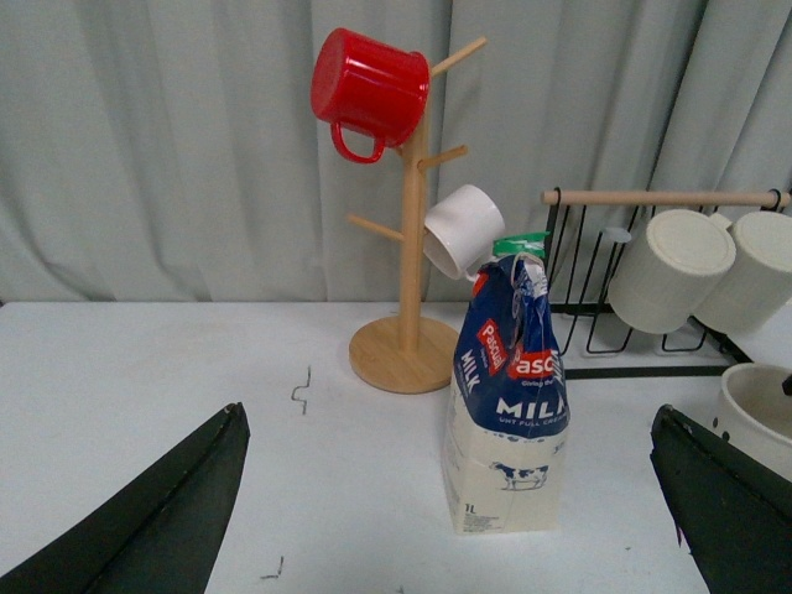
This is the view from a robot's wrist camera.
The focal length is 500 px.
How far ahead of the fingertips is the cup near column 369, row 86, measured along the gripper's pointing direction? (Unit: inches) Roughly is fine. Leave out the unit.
12
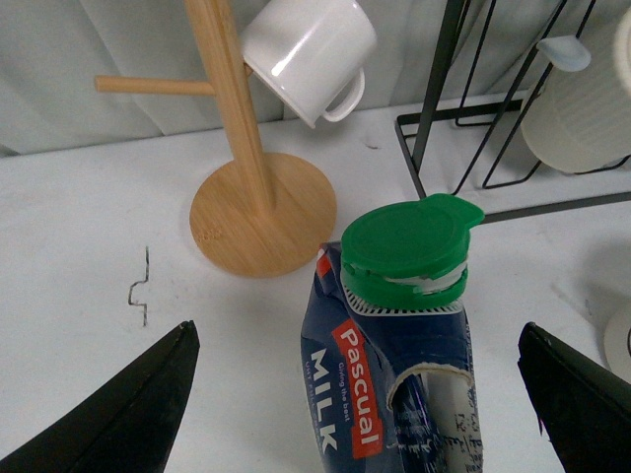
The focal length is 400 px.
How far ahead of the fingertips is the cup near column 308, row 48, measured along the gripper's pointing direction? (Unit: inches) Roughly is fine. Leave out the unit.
7
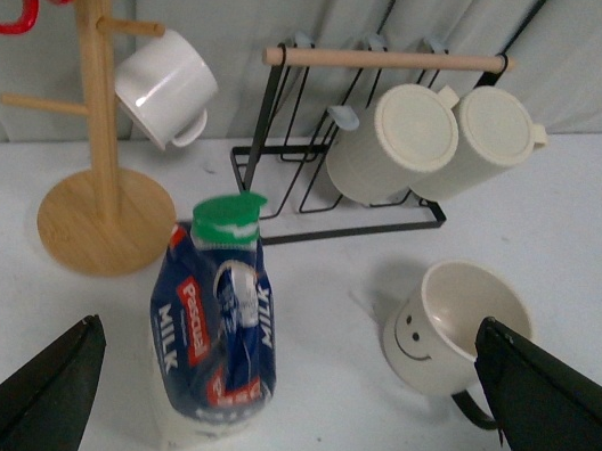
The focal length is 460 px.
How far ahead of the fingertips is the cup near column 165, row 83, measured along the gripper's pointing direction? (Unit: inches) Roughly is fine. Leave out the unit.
10
